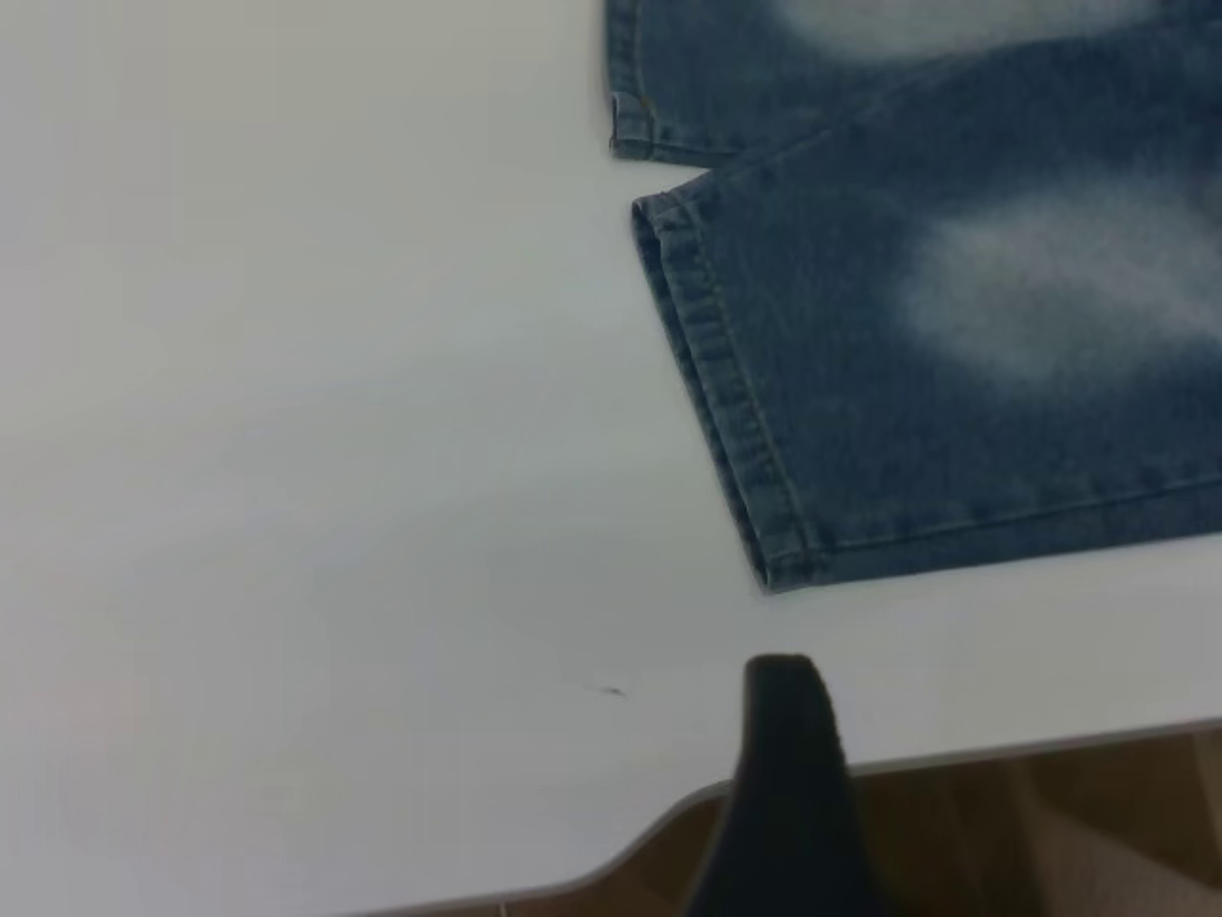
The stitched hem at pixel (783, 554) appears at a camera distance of 39.0 cm.
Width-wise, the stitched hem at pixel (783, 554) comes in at 2.1 cm.
